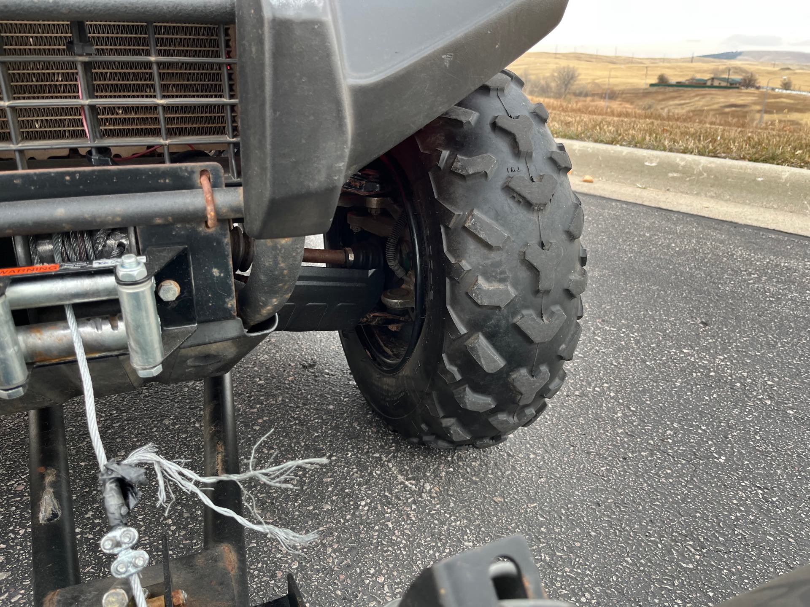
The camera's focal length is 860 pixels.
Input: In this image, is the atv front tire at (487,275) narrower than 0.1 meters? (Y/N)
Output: N.
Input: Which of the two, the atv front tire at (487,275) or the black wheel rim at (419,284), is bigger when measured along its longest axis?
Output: The atv front tire.
